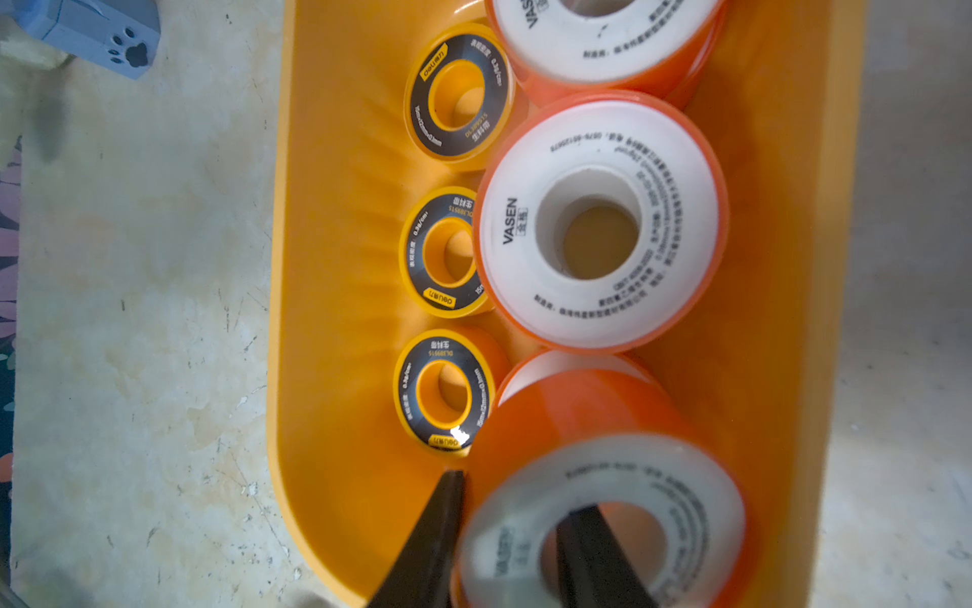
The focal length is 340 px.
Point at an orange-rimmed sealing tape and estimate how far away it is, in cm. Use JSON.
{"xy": [450, 368], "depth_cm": 14.9}
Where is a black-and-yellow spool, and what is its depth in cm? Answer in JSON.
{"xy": [440, 275], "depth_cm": 15.1}
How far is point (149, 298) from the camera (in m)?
0.267
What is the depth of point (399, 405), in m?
0.150
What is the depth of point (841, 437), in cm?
11.9
